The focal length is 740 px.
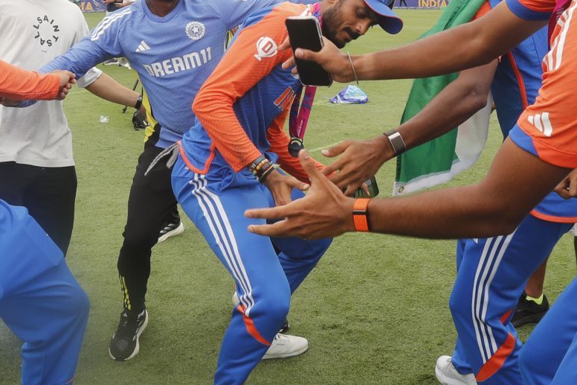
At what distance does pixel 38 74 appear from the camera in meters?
3.52

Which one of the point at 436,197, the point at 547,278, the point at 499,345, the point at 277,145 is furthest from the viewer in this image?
the point at 547,278

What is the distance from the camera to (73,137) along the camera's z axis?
970 cm

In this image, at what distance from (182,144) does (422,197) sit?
196 centimetres

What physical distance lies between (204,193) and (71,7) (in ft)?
6.53

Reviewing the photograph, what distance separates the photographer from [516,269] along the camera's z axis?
3148 mm

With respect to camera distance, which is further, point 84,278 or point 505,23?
point 84,278

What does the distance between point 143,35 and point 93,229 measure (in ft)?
8.73

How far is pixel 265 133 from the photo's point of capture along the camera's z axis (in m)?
3.63

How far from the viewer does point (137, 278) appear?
4288 millimetres

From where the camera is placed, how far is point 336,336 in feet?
14.7

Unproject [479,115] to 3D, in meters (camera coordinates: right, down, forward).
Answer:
(0.95, -0.38, 3.64)

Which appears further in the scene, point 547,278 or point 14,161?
point 547,278

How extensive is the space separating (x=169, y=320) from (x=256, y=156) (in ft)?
6.22

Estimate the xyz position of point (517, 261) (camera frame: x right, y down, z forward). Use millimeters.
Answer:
(971, 289, 3134)

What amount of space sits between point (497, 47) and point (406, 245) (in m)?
3.45

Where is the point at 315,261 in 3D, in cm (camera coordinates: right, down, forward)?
(14, 35, 387)

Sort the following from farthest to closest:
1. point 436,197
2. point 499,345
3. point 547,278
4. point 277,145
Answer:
point 547,278
point 277,145
point 499,345
point 436,197

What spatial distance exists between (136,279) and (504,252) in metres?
2.13

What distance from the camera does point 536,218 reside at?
3.06 metres

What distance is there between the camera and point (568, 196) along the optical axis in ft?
9.30

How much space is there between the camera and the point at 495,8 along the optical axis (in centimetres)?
264

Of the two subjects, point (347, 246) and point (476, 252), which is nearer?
point (476, 252)
